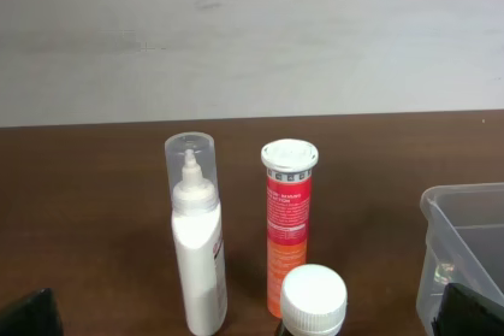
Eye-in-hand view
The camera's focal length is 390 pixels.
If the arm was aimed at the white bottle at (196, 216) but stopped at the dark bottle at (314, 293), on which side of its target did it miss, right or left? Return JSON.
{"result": "right"}

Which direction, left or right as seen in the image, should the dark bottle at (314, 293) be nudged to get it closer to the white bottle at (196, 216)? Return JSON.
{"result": "left"}

